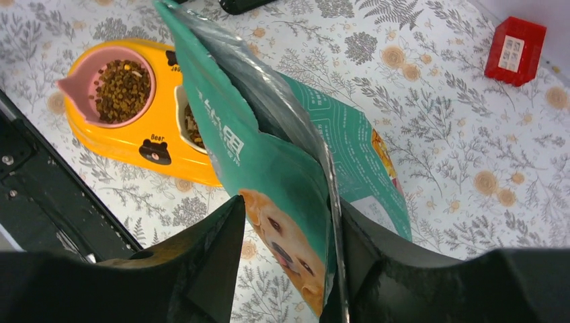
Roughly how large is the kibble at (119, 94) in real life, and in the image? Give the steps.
True size ≈ 10.5 cm
Opposite edges: (110, 123), (130, 61)
Size in the image = √((130 - 110)² + (123 - 61)²) = 65 px
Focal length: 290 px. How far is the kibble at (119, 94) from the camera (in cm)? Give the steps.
Distance from the camera = focal length · true size / size in the image = 290 · 10.5 / 65 = 46.8 cm
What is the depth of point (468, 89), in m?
0.501
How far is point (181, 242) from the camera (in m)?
0.085
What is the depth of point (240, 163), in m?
0.184
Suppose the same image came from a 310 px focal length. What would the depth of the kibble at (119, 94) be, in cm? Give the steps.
Distance from the camera = focal length · true size / size in the image = 310 · 10.5 / 65 = 50.1 cm
